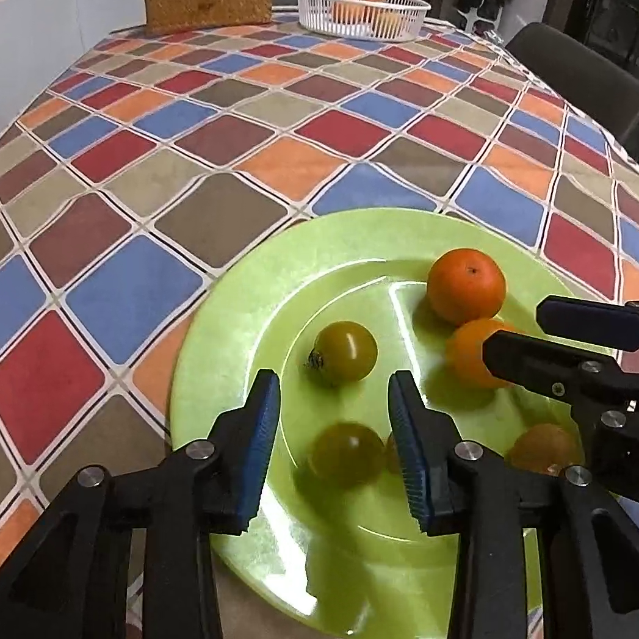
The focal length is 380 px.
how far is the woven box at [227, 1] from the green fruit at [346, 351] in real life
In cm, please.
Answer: 72.0
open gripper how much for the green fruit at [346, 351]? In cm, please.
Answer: 2.6
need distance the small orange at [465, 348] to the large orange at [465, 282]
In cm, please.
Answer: 3.3
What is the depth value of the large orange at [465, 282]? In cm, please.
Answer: 17.1
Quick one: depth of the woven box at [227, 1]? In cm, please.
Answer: 54.3
